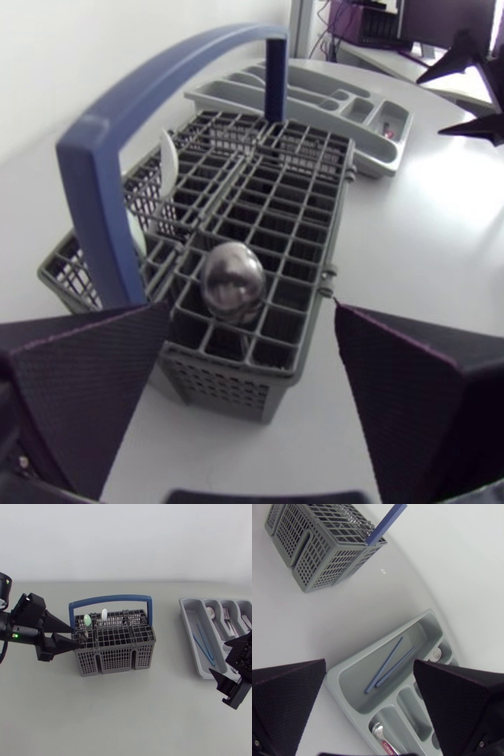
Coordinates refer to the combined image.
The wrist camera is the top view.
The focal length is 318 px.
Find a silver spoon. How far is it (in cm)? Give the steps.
Location: (231, 280)
Endpoints: (233, 241), (233, 323)
Apparent size = 323 − 241 = 82 px
Real size ≈ 3.3 cm
Depth = focal length × real size / apparent size = 318 × 3.3 / 82 = 12.8 cm
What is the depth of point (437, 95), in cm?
81.3
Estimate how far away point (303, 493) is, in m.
0.162
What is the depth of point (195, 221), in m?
0.171
